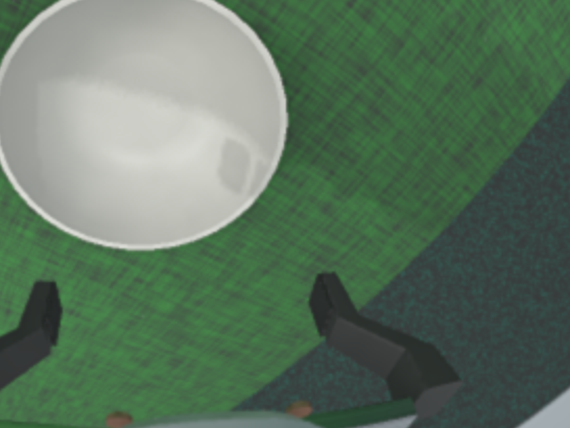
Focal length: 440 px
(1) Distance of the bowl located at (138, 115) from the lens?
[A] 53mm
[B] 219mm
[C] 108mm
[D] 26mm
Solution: B
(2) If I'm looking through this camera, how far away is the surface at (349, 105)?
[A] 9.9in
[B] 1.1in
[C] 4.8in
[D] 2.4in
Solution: A
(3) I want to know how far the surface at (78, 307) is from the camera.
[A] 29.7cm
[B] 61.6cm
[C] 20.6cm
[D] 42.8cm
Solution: A
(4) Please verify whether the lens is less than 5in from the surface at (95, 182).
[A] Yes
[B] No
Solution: B
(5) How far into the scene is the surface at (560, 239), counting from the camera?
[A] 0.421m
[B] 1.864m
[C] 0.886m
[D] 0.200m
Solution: B
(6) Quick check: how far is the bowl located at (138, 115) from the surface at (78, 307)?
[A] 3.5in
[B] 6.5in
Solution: B
